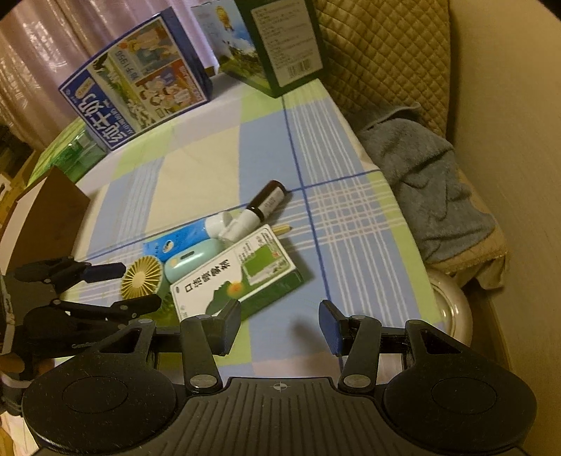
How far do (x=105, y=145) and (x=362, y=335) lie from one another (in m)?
0.67

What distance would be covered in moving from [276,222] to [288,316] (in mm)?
102

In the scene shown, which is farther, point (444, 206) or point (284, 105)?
point (444, 206)

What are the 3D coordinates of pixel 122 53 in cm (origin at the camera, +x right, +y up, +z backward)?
(-29.5, 35.3, -32.5)

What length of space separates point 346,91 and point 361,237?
0.49m

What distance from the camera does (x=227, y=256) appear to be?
0.24 meters

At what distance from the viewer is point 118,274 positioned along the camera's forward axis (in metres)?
0.26

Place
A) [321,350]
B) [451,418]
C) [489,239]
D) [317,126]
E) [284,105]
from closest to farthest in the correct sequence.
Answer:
[451,418] → [321,350] → [317,126] → [284,105] → [489,239]

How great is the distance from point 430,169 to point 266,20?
1.546 ft

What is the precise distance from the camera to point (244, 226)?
10.10 inches

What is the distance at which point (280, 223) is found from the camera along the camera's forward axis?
27.8 centimetres

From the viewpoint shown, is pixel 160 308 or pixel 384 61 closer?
pixel 160 308

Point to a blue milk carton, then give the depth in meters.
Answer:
[140, 88], 0.404 meters

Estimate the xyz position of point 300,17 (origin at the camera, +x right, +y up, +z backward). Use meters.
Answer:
(0.032, 0.357, -0.302)

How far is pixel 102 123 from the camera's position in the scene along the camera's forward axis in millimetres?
445

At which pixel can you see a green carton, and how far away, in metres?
(281, 46), 0.331 metres

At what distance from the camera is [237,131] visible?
15.20 inches

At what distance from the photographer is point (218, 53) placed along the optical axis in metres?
0.47

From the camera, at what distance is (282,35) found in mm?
316
